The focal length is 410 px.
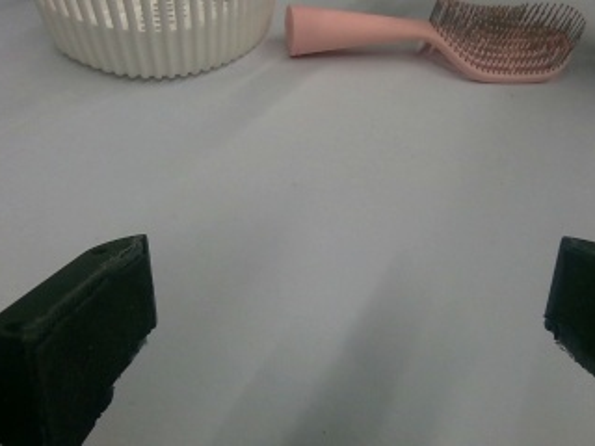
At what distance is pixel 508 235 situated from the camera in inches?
7.86

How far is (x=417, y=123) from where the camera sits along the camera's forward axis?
0.247m

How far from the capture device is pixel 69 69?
0.774 feet

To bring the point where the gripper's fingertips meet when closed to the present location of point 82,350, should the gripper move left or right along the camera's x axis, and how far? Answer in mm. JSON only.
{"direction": "left", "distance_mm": 49}

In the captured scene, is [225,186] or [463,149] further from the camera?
[463,149]

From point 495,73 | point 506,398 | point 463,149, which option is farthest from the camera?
point 495,73

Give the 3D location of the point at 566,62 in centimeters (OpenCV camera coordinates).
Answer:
(21.0, -12.6, 30.4)

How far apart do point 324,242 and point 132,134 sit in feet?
0.373

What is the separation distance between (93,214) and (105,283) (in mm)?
119

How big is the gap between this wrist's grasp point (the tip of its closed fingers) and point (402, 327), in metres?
0.066

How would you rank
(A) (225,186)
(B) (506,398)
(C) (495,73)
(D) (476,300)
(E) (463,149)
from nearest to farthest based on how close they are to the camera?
(B) (506,398) < (D) (476,300) < (A) (225,186) < (E) (463,149) < (C) (495,73)

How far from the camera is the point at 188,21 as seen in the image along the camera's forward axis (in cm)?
21.3

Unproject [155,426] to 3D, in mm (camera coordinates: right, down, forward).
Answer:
(-45, 65, 131)

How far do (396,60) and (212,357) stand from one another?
24.4cm

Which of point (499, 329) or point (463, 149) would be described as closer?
point (499, 329)

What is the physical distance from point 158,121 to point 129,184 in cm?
4.7

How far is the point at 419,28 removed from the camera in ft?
0.905

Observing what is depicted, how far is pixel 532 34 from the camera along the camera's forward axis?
0.320 metres

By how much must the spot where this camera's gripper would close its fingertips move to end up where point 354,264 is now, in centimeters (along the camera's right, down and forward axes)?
(1.1, 1.1, 6.4)

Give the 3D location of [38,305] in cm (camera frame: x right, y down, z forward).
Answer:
(-4.0, 1.3, 6.3)

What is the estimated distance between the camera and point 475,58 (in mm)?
285

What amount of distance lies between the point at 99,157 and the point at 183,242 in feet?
0.217

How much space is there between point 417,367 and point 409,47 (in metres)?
0.247

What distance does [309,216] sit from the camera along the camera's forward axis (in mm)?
191

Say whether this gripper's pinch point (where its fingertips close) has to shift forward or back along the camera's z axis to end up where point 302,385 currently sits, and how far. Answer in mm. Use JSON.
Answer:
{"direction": "forward", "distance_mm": 30}

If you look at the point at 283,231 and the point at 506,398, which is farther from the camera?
the point at 283,231

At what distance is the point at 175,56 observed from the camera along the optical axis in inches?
8.90
